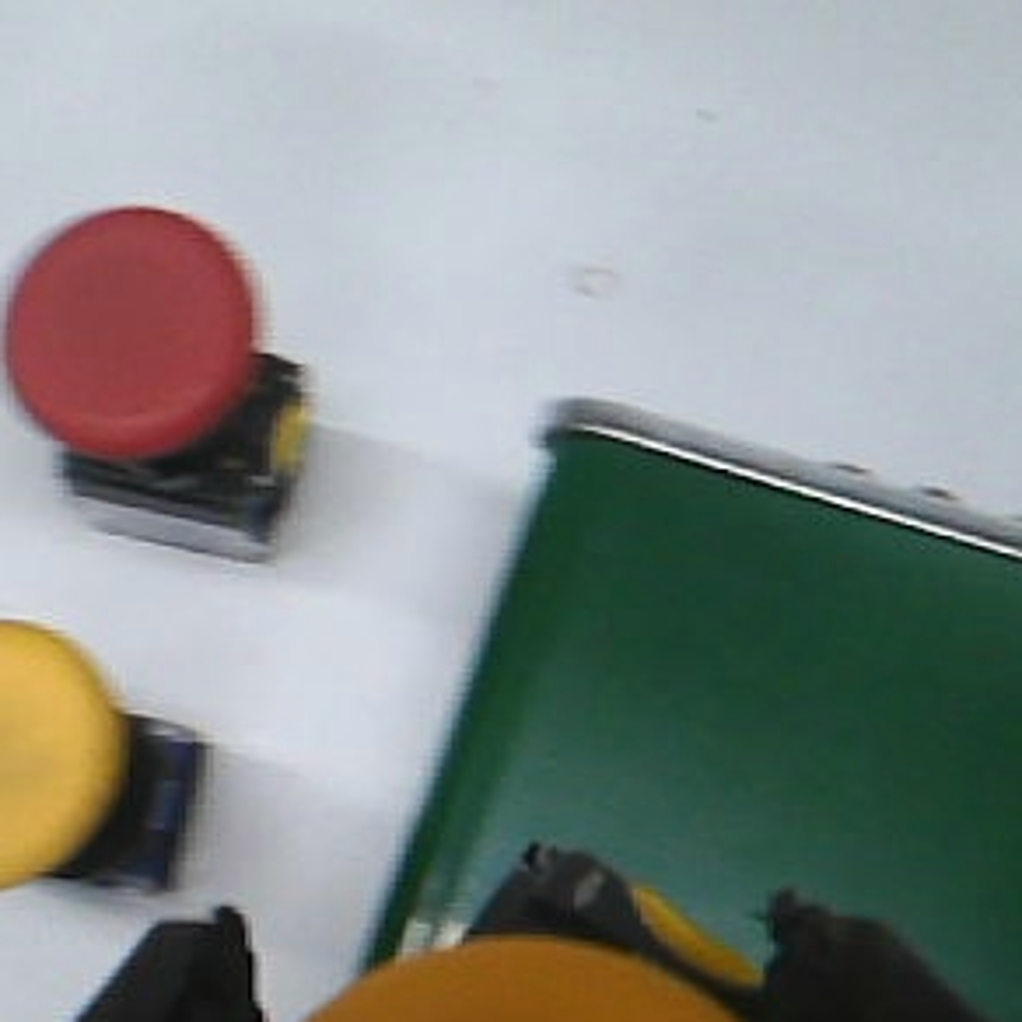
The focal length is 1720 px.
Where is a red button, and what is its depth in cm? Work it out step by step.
Pixel: (131, 327)
Edges: (43, 423), (221, 245)
Apparent size = sqrt((221 - 43)^2 + (423 - 245)^2) = 252 px
Actual size ≈ 3.7 cm
Distance = focal length * actual size / apparent size = 1720 * 3.7 / 252 = 25.3 cm
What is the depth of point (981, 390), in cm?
32.8
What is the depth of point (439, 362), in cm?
32.7
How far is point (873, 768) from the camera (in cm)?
24.2
